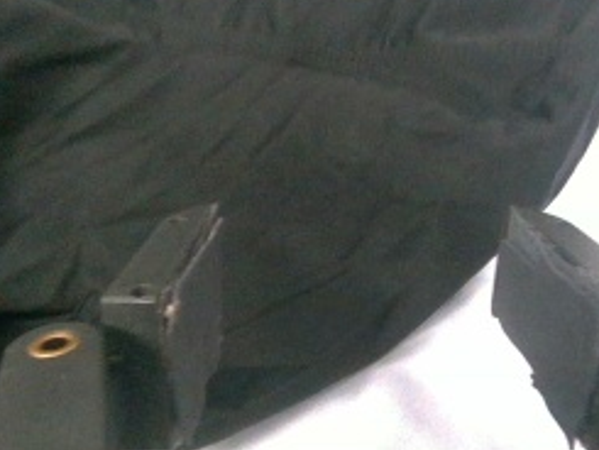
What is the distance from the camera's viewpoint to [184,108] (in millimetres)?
170

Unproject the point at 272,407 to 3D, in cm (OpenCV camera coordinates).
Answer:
(-0.6, 4.3, 12.8)

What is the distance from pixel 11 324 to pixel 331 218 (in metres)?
0.100

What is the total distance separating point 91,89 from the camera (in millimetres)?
176

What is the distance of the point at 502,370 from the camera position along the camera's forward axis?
12.8cm

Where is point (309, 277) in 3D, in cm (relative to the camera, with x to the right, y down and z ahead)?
(0.3, 1.4, 14.2)

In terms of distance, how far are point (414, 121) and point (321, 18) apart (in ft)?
0.170

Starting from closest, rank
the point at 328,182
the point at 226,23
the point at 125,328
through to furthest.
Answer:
the point at 125,328 < the point at 328,182 < the point at 226,23

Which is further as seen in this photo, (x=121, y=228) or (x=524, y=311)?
(x=121, y=228)

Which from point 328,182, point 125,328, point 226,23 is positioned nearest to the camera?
point 125,328

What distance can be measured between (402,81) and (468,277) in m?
0.063

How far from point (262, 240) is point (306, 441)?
5.3 cm

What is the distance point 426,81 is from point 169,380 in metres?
0.123

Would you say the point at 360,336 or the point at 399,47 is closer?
the point at 360,336

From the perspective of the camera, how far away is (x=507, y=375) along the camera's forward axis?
0.417ft

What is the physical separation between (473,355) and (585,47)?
0.097 m

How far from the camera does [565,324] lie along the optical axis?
76 millimetres

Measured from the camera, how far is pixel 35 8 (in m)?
0.180

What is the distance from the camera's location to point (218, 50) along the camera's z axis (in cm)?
17.9

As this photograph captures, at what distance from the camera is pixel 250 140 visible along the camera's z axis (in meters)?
0.161

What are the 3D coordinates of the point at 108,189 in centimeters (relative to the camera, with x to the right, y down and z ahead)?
(-5.9, -1.1, 16.4)

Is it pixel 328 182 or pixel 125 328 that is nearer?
pixel 125 328

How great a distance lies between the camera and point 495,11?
0.167m
